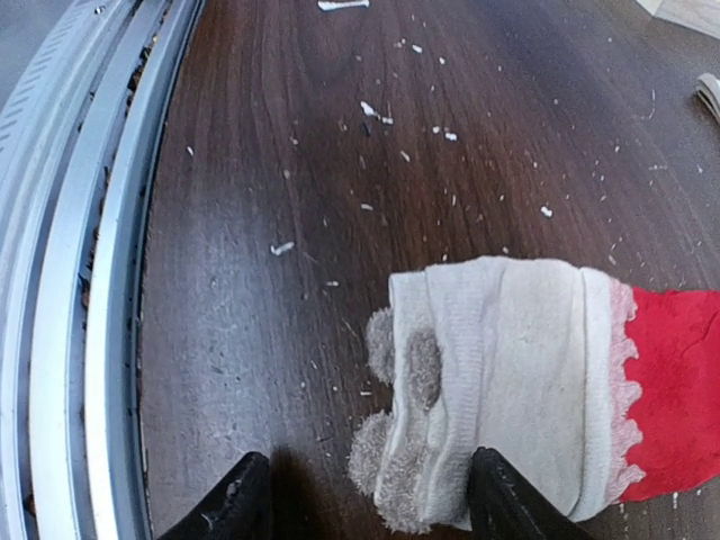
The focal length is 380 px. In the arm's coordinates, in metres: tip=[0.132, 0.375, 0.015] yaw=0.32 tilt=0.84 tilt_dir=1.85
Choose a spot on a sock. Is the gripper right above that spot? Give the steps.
Sock: at (506, 353)
Going straight down, the gripper lands at: (369, 470)
Offset right in the picture ≈ 0.041 m
Offset up in the picture ≈ 0.031 m
Picture right, in the arm's axes = (cos(yaw), sin(yaw)) = (cos(0.32), sin(0.32)) = (0.949, 0.315)
Picture up, in the arm's axes = (-sin(yaw), cos(yaw)) = (-0.315, 0.949)
Move = offset right × picture right + offset up × picture up = 0.041 × (0.949, 0.315) + 0.031 × (-0.315, 0.949) = (0.029, 0.042) m
New position = tip + move = (0.132, 0.375) + (0.029, 0.042) = (0.161, 0.417) m
Distance to move = √(0.029² + 0.042²) = 0.051 m
Lined up (within 0.02 m)? 0.051 ≥ 0.02, so no
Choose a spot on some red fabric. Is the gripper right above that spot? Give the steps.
Red fabric: at (673, 331)
Going straight down, the gripper lands at: (369, 470)
Offset right in the picture ≈ 0.116 m
Offset up in the picture ≈ 0.033 m
Picture right, in the arm's axes = (cos(yaw), sin(yaw)) = (cos(0.32), sin(0.32)) = (0.949, 0.315)
Picture up, in the arm's axes = (-sin(yaw), cos(yaw)) = (-0.315, 0.949)
Move = offset right × picture right + offset up × picture up = 0.116 × (0.949, 0.315) + 0.033 × (-0.315, 0.949) = (0.100, 0.068) m
New position = tip + move = (0.132, 0.375) + (0.100, 0.068) = (0.232, 0.443) m
Distance to move = √(0.100² + 0.068²) = 0.121 m
Lined up (within 0.02 m)? 0.121 ≥ 0.02, so no
